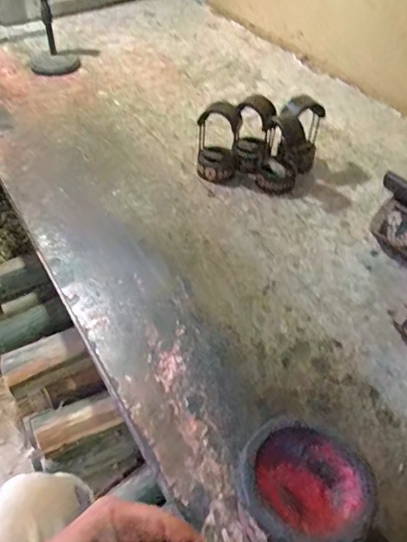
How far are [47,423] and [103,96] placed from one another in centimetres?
67.2

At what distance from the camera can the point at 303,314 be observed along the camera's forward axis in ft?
2.05

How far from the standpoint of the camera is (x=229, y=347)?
23.28 inches

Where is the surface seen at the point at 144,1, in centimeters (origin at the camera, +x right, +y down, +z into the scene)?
(-16.6, -75.1, 132.8)

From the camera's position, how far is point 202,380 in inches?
22.01

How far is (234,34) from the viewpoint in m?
1.23

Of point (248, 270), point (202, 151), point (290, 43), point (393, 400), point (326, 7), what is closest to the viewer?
point (393, 400)

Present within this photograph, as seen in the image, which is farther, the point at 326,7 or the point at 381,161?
the point at 326,7

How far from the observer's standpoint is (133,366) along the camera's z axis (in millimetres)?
567

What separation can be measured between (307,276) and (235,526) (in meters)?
0.34

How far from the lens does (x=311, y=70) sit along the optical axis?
1.09m

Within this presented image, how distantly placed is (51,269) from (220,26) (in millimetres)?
907

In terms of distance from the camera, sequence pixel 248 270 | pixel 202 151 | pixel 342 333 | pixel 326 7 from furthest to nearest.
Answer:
pixel 326 7 > pixel 202 151 > pixel 248 270 > pixel 342 333

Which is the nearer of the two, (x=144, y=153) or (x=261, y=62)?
(x=144, y=153)

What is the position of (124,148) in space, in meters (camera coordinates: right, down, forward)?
(-0.147, -0.228, 0.886)

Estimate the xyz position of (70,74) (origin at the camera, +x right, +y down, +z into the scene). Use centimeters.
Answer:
(-30.4, -44.9, 108.1)

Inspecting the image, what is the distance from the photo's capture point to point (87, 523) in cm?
32.2

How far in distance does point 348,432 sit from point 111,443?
0.49 meters

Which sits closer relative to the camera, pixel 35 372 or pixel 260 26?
pixel 35 372

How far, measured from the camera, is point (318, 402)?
0.55 meters

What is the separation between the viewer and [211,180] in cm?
81.3

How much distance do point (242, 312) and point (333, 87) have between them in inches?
25.64

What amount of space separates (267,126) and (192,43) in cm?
58.3
